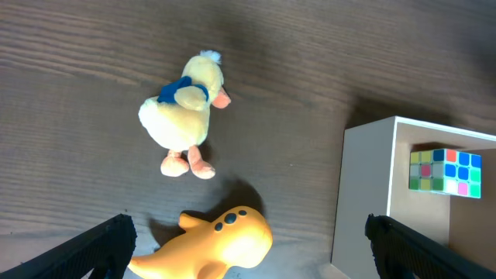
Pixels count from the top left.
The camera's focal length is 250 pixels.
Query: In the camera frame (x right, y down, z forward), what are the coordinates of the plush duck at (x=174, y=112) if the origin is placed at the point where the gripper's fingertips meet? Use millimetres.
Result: (-77, -62, 167)
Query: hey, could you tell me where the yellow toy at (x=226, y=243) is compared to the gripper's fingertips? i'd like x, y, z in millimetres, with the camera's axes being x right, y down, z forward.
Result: (-23, 72, 163)
